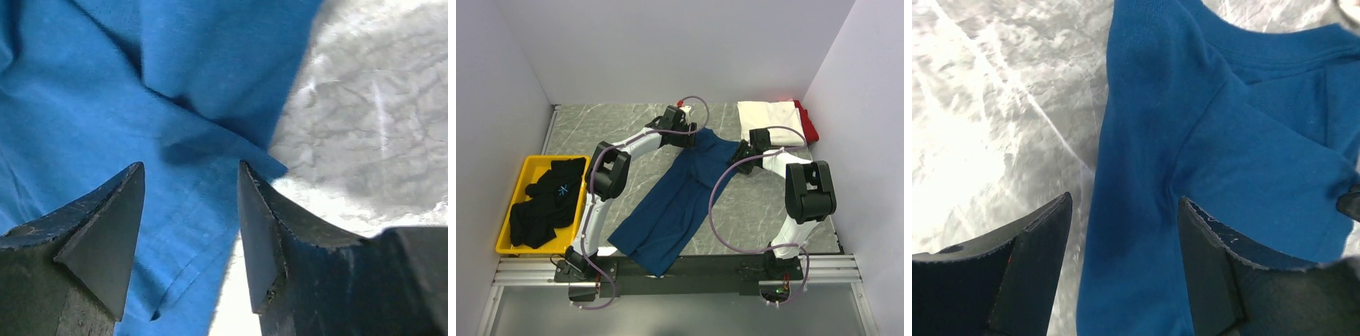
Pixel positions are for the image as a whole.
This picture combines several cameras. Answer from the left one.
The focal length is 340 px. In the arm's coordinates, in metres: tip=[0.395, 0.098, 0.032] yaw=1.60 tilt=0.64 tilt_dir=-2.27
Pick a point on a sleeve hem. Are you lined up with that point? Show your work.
Sleeve hem: at (204, 183)
Where the gripper would land, going straight down: (202, 159)
Error right in the image ≈ 0.001 m
Error up in the image ≈ -0.015 m
Image right, in the arm's axes = (cos(yaw), sin(yaw)) = (cos(1.60), sin(1.60)) = (-0.029, 1.000)
Image up, in the arm's axes = (-sin(yaw), cos(yaw)) = (-1.000, -0.029)
Move = error right × image right + error up × image up = 0.001 × (-0.029, 1.000) + (-0.015) × (-1.000, -0.029) = (0.015, 0.001) m
Target = tip + move = (0.395, 0.098) + (0.015, 0.001) = (0.410, 0.099) m
Distance to move = √(0.015² + 0.001²) = 0.015 m
Lined up (within 0.02 m)? 0.015 < 0.02, so yes
